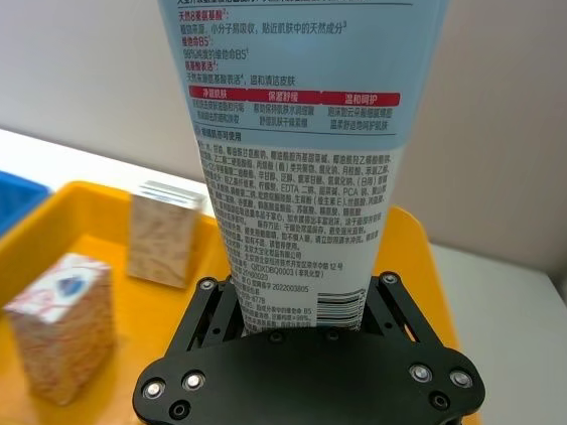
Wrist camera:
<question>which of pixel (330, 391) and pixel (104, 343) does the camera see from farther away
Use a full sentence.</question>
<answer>Out of pixel (330, 391) and pixel (104, 343), the one further from the camera is pixel (104, 343).</answer>
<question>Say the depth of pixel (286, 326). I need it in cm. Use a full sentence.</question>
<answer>Relative to the camera, pixel (286, 326) sits at a depth of 12.6 centimeters.</answer>
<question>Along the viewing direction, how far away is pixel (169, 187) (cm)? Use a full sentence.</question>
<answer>The camera is separated from pixel (169, 187) by 38.7 centimeters.</answer>
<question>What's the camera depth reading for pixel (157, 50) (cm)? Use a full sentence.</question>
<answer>The range from the camera to pixel (157, 50) is 49.7 centimeters.</answer>
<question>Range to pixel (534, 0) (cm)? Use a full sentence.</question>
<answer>The camera is separated from pixel (534, 0) by 41.9 centimeters.</answer>
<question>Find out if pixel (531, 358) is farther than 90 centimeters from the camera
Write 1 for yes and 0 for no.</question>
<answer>0</answer>
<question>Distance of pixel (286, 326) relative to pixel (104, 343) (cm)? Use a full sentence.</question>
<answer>Between pixel (104, 343) and pixel (286, 326), the distance is 27.1 centimeters.</answer>
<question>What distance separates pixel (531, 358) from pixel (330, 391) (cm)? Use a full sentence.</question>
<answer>A straight line from pixel (531, 358) to pixel (330, 391) would be 47.7 centimeters long.</answer>
